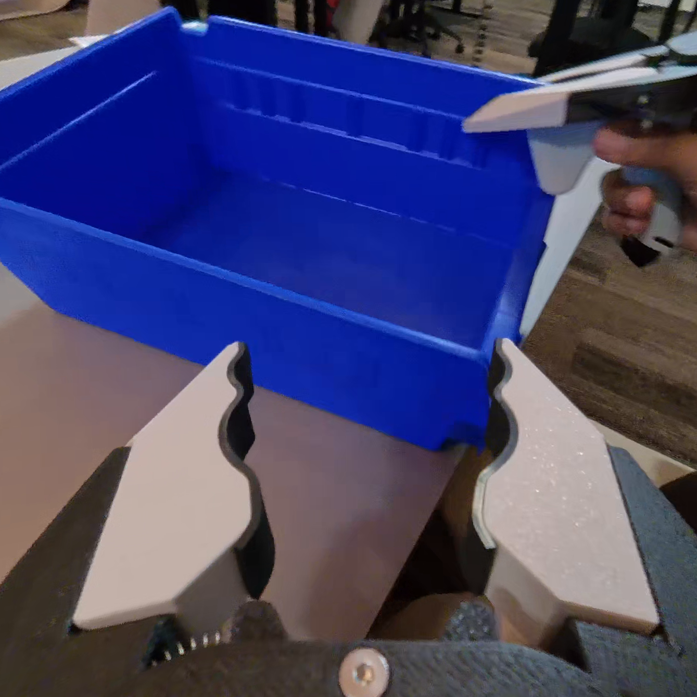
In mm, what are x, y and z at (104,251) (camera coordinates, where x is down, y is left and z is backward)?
(-39, 100, -187)

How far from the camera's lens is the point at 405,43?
3716 mm

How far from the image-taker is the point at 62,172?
0.27 m

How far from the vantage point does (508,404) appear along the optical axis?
100 millimetres

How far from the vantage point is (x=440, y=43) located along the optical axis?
3768 mm

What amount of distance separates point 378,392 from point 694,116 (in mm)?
225

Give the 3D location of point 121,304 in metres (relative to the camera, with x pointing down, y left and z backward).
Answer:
(-0.021, 0.116, -0.228)

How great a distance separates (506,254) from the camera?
0.33 meters

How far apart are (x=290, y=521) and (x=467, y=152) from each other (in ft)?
0.86

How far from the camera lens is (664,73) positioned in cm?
21.0

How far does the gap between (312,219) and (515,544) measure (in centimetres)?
31.7

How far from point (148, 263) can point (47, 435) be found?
0.390 ft

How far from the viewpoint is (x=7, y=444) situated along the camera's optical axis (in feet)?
0.72

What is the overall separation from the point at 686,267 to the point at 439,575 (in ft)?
6.51

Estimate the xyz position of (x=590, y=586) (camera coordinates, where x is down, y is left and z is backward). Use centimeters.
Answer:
(3.6, -3.7, -5.8)

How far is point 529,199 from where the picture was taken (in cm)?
29.9

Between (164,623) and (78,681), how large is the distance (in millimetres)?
11

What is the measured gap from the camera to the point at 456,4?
14.483ft
